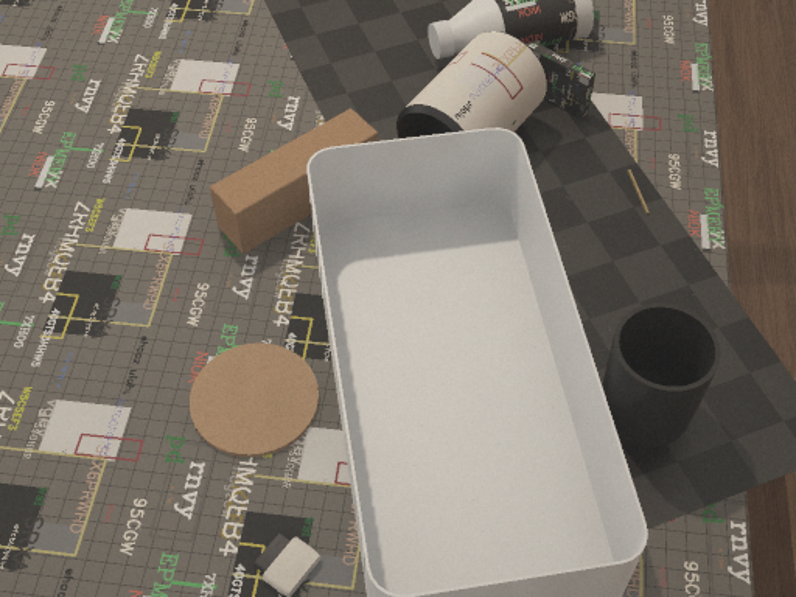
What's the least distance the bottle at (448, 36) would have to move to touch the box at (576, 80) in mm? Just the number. 20
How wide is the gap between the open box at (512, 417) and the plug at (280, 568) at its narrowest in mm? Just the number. 24
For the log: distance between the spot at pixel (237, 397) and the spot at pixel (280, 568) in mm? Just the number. 127
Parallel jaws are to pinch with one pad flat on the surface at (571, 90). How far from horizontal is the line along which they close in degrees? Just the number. 0
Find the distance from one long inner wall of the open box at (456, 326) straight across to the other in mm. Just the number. 150
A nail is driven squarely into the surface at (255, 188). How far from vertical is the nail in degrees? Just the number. 0
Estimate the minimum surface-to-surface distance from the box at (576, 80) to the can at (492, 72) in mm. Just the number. 21
